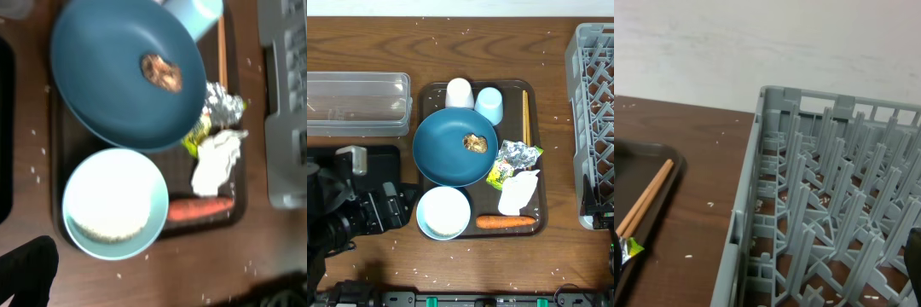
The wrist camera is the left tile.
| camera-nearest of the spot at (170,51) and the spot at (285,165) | the spot at (170,51) |
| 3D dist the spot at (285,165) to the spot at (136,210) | 29.2 centimeters |
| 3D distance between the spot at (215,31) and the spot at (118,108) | 24.2 centimeters |
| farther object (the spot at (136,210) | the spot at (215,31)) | the spot at (215,31) |
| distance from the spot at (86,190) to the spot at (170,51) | 22.5 centimeters |
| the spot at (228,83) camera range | 47.3 centimeters |
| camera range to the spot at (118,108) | 37.2 centimeters |
